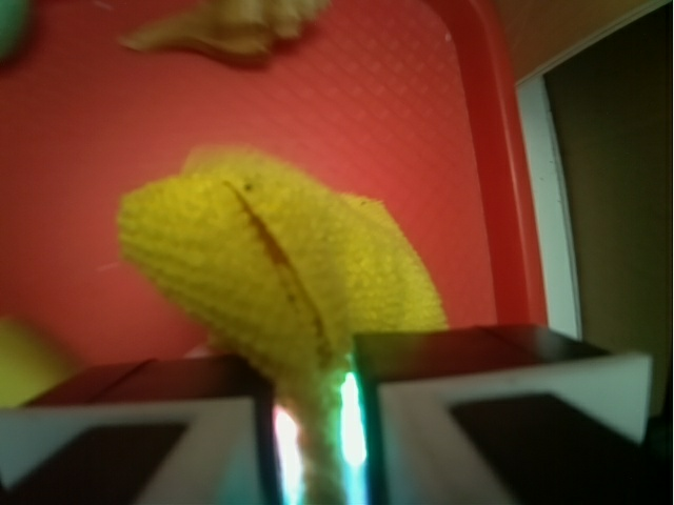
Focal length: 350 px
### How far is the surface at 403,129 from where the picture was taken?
16.4 centimetres

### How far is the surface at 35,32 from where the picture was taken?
13.2 centimetres

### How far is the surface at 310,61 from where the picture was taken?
15.5 centimetres

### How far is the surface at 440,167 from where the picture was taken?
16.8 centimetres

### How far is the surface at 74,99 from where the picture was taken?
13.7 centimetres

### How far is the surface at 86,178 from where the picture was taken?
13.8 centimetres

